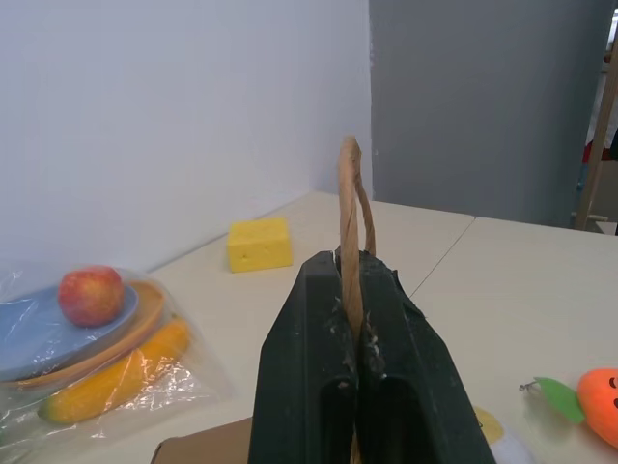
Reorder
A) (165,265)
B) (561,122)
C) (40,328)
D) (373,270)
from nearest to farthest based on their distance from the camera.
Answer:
(373,270), (40,328), (165,265), (561,122)

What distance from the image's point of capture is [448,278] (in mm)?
515

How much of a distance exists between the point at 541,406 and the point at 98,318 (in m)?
0.432

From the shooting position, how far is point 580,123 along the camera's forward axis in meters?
0.850

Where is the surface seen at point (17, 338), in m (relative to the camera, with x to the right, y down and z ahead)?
(-0.296, 0.108, 0.383)

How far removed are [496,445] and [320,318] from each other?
10.07 inches

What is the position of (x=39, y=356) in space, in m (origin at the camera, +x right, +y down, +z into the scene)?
(-0.255, 0.117, 0.356)

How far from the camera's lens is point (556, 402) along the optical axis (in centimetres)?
29.8

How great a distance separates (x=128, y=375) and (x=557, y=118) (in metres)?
0.975

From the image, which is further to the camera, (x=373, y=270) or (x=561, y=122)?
(x=561, y=122)

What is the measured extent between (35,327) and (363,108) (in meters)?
0.844

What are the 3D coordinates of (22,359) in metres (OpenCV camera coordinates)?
(-0.269, 0.119, 0.353)

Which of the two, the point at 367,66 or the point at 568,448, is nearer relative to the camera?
the point at 568,448

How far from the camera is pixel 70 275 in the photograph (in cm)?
42.1

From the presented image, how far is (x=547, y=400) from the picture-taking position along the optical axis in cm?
30.2

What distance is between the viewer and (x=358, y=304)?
0.219ft

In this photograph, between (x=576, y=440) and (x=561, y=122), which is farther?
(x=561, y=122)

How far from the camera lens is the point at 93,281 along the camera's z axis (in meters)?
0.409

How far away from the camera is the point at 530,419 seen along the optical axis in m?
0.308

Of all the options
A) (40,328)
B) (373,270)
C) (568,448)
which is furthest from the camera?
(40,328)

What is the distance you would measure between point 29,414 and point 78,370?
0.050 meters

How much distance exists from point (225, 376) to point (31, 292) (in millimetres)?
284

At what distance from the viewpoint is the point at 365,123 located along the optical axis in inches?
39.66
